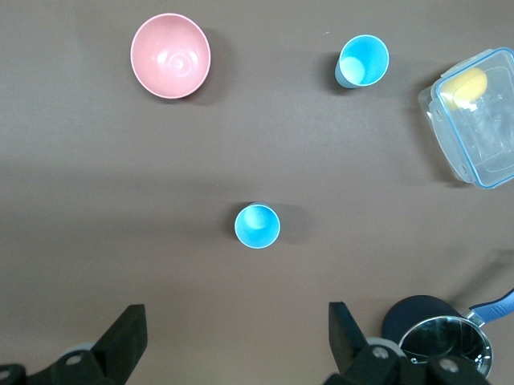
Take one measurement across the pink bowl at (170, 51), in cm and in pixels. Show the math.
Real size ≈ 13.5 cm
Edges: (131, 56), (210, 56)
Size in the image = 210 − 131 = 79 px
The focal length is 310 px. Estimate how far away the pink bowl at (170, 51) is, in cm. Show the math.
Depth = focal length × real size ÷ size in the image = 310 × 13.5 ÷ 79 = 53.0 cm
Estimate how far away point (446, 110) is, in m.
0.502
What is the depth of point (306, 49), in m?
0.561
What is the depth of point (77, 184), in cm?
61.3
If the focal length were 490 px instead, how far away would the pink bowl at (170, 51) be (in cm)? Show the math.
Depth = focal length × real size ÷ size in the image = 490 × 13.5 ÷ 79 = 83.7 cm
